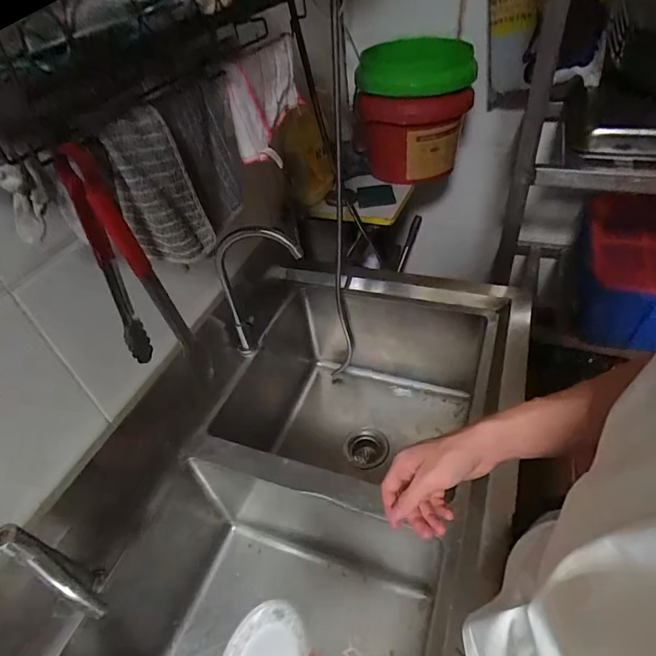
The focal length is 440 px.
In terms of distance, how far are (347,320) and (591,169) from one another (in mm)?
607

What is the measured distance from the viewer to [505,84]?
3.995 ft

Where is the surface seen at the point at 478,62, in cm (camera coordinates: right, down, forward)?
(38.0, -67.1, 110.2)

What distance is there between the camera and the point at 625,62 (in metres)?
1.04

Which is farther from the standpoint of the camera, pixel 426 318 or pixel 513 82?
pixel 513 82

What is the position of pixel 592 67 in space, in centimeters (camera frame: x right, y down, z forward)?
(58.7, -57.8, 96.6)

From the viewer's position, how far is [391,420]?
3.702 feet

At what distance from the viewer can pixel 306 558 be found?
0.86 m

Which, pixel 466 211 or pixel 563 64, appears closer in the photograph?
pixel 563 64

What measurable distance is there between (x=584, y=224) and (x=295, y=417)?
3.512ft

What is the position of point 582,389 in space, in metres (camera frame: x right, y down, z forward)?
(0.259, 0.063, 0.443)

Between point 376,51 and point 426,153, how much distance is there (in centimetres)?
29.7

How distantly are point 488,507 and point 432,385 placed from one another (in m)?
0.50

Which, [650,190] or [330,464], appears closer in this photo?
[650,190]

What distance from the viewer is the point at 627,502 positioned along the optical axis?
0.900 feet

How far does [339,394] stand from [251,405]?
0.26 meters

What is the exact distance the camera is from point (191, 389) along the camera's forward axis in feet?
2.97

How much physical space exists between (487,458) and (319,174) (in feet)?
2.64

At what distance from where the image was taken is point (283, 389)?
4.084ft

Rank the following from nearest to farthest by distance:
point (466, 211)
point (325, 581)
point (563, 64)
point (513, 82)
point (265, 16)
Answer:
point (265, 16), point (325, 581), point (563, 64), point (513, 82), point (466, 211)

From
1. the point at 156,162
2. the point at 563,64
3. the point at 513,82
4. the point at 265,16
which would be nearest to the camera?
the point at 156,162

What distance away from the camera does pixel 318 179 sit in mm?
1066

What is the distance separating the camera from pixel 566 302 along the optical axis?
1485 millimetres
